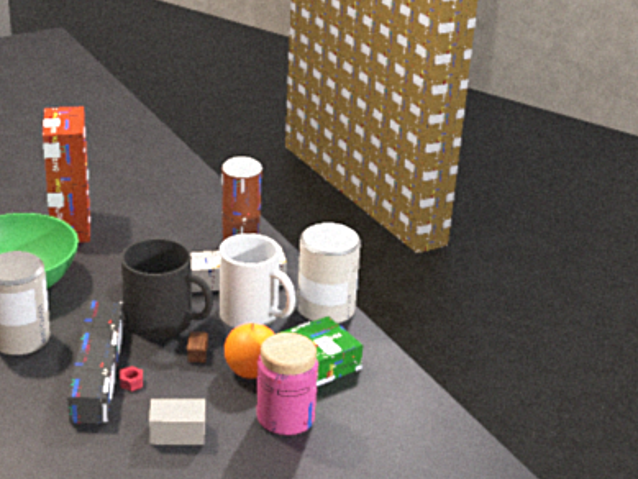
When the jar seen at (x=287, y=384) and the box seen at (x=68, y=168) are compared by distance to the camera, the closer is the jar.
In this image, the depth of the mug seen at (x=251, y=282) is roughly 1.36 metres.
Between point (x=66, y=153) and point (x=53, y=391), the one that comes first in depth is point (x=53, y=391).
From the lens, point (x=207, y=383) is about 1.30 metres away.
Measured from the camera, the farther of point (x=145, y=309) and point (x=461, y=378) is point (x=461, y=378).
Seen from the camera, point (x=310, y=314) lies at a depth of 1.41 metres.
